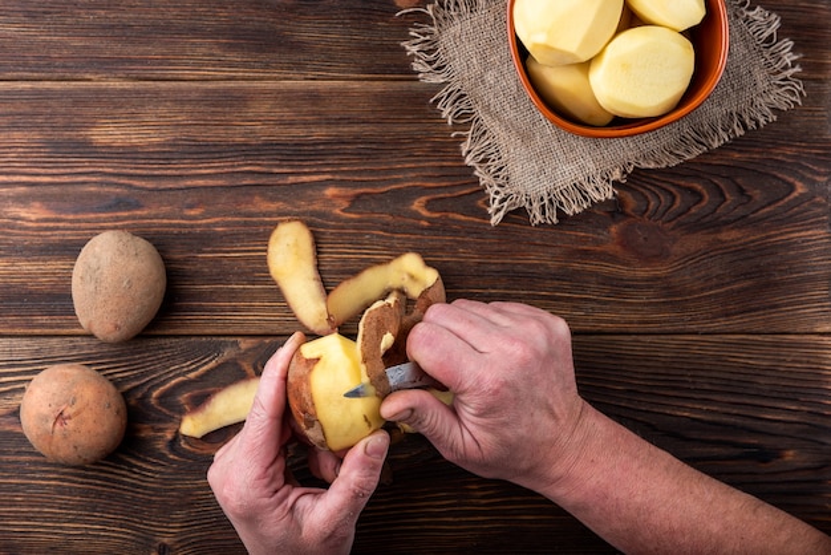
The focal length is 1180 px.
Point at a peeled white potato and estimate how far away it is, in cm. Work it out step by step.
Location: (643, 72)
Edges: (595, 94), (692, 48)
Size in the image = √((692 - 595)² + (94 - 48)²) = 107 px
Physical size ≈ 6.4 cm
Depth = focal length · physical size / size in the image = 1180 · 6.4 / 107 = 70.6 cm
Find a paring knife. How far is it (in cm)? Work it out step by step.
Location: (398, 380)
Edges: (344, 393), (428, 375)
Size in the image = √((428 - 344)² + (393 - 375)²) = 86 px
Physical size ≈ 4.9 cm
Depth = focal length · physical size / size in the image = 1180 · 4.9 / 86 = 67.2 cm
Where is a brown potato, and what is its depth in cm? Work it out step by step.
Location: (117, 286)
Edges: (108, 341), (126, 231)
Size in the image = √((126 - 108)² + (341 - 231)²) = 111 px
Physical size ≈ 7.0 cm
Depth = focal length · physical size / size in the image = 1180 · 7.0 / 111 = 74.4 cm
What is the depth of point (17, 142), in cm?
77.7
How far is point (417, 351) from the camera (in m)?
0.661
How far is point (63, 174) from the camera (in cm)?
77.6
